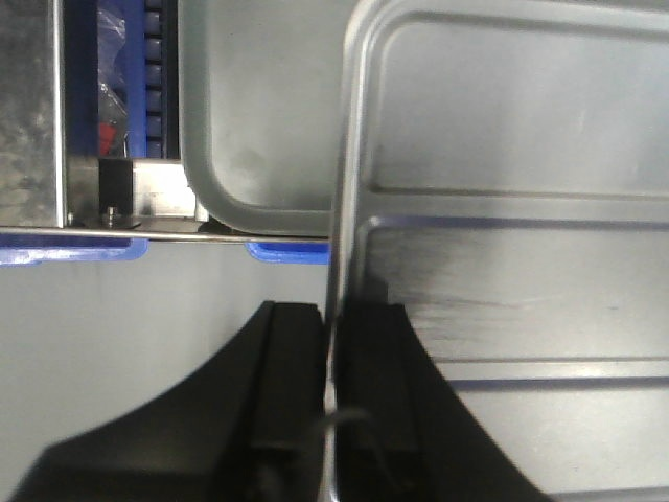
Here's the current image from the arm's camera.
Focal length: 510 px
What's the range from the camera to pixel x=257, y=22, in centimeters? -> Approximately 25.5cm
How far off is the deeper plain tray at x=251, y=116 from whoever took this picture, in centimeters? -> Approximately 26.3cm
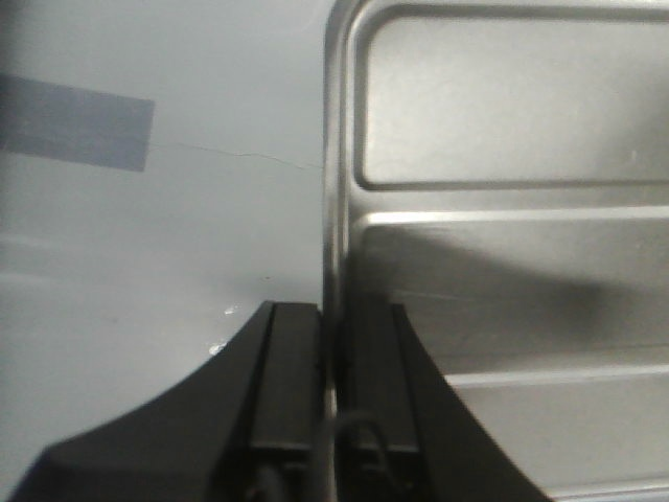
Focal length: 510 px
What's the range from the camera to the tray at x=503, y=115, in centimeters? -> Approximately 12.7cm
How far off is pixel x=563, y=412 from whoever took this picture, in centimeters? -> Approximately 14.4cm
